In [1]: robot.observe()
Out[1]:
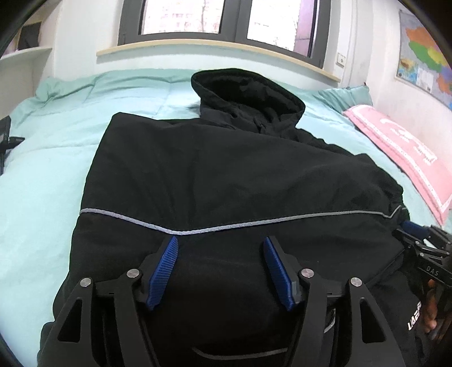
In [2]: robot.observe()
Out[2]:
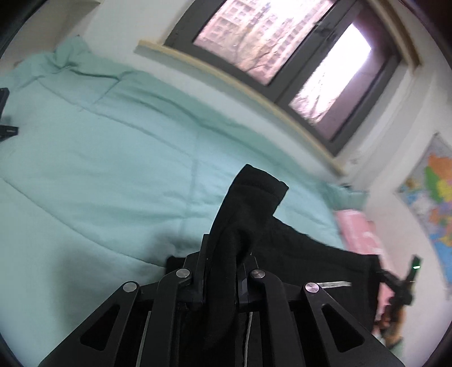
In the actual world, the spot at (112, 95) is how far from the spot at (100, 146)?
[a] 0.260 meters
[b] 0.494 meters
a
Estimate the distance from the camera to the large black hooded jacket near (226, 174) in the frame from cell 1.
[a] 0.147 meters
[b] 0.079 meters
a
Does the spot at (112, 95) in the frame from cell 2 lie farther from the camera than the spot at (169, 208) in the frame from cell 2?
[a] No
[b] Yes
b
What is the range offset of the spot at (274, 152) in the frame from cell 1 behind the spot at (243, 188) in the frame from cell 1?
0.029 meters
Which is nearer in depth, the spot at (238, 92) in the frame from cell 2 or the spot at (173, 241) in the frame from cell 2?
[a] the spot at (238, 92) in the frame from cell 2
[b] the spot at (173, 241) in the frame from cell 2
b
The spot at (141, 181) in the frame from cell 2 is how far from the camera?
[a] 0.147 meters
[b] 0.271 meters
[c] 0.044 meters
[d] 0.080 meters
b
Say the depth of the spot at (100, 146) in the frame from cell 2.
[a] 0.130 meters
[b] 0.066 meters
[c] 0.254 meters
c
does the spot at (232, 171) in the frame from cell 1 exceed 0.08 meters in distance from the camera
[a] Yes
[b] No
a
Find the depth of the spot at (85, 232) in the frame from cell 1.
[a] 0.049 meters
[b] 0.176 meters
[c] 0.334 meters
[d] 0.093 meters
d
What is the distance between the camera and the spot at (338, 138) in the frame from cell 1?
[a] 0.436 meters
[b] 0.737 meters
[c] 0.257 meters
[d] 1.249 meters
a
